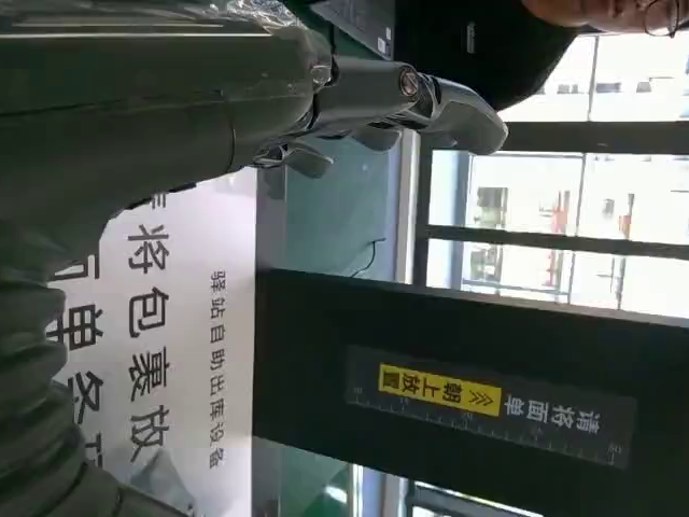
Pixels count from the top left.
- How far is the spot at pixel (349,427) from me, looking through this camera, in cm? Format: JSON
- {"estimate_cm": 34.1}
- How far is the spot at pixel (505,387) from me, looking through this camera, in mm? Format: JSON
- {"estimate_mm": 292}
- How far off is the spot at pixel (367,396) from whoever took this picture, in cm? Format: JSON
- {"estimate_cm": 33.4}
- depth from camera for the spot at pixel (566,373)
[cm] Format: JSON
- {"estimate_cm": 27.5}
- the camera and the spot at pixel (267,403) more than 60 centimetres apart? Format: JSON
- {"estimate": false}
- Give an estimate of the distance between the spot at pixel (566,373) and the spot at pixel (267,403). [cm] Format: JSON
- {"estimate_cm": 22.1}
